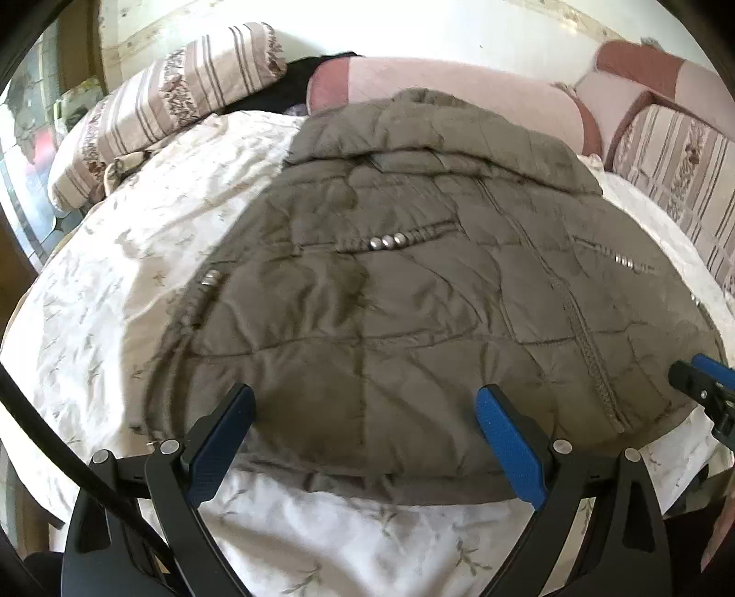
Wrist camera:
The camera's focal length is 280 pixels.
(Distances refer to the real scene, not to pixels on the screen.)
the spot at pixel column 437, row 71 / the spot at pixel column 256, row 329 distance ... 68.6 cm
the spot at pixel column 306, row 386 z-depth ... 11.6 cm
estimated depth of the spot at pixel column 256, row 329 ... 13.5 cm
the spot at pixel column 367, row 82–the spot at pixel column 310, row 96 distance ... 14.9 cm
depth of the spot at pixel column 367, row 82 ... 48.5 cm
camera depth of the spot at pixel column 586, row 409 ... 10.3 cm
